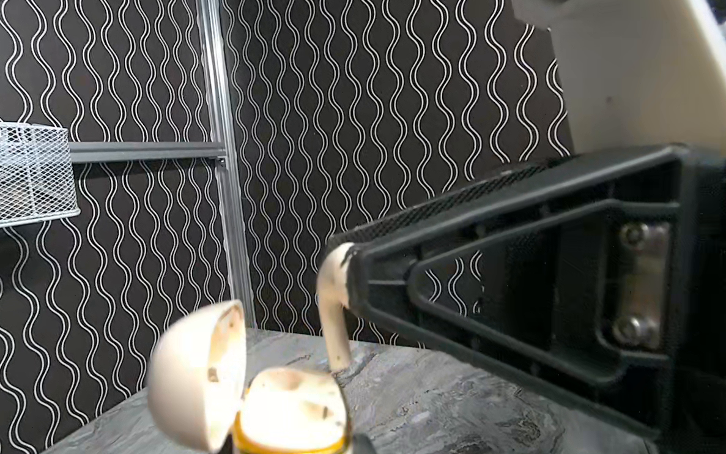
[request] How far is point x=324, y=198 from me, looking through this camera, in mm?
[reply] roughly 870 mm
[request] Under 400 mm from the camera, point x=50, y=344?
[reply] no
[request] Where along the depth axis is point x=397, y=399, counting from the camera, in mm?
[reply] roughly 623 mm
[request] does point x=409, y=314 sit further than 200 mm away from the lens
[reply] no
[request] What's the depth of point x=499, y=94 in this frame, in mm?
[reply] roughly 710 mm
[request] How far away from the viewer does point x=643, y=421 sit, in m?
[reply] roughly 0.111 m
